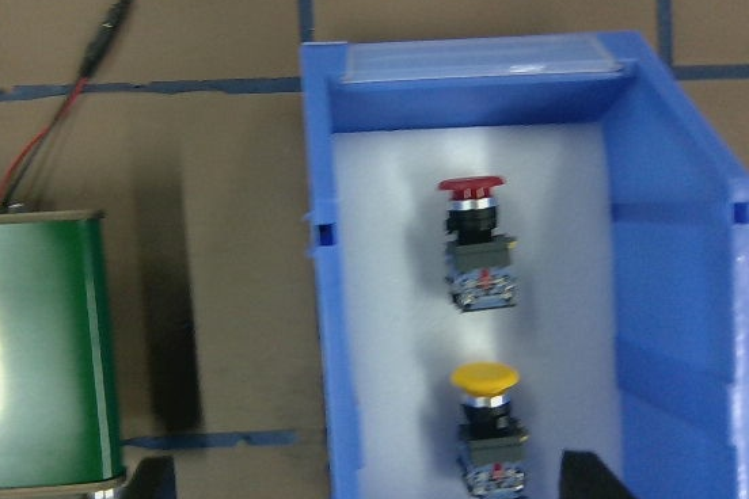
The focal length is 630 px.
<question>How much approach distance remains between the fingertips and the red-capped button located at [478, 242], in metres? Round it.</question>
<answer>about 0.22 m</answer>
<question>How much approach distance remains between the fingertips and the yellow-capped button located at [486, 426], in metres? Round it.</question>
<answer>about 0.22 m</answer>
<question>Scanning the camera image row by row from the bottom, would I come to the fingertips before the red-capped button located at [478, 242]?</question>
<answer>yes</answer>
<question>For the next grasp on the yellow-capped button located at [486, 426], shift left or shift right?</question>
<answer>right</answer>
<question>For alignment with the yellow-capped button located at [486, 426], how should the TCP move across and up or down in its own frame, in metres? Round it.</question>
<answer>0.09 m right, 0.08 m down</answer>
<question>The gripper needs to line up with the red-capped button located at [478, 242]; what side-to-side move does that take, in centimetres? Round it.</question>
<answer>8 cm right</answer>
